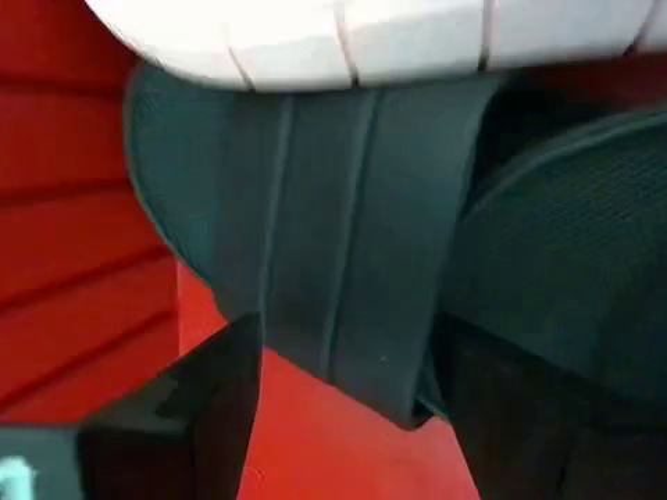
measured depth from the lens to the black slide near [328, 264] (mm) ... 106
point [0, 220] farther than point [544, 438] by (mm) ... 51
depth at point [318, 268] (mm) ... 108
